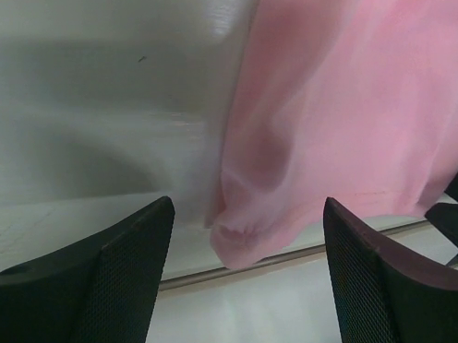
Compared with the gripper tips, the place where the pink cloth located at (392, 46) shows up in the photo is higher.
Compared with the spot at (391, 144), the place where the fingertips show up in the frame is lower.
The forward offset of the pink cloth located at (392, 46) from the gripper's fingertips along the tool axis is 5.2 centimetres.
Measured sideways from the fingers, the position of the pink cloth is 6.1 centimetres to the right.
